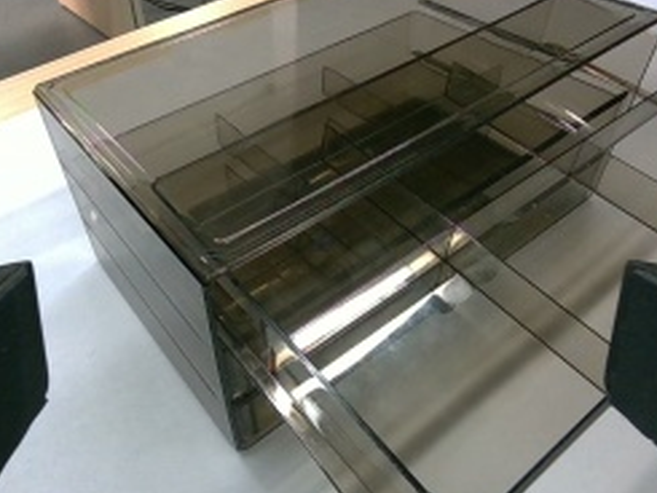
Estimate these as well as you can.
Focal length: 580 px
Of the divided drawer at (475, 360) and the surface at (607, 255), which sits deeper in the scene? The surface at (607, 255).
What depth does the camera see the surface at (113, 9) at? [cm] 173.1cm.
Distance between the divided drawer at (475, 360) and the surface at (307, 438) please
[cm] 12.1cm.
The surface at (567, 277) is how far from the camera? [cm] 29.3cm.
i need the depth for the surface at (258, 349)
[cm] 16.4cm.
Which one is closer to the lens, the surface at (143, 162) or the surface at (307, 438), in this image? The surface at (307, 438).
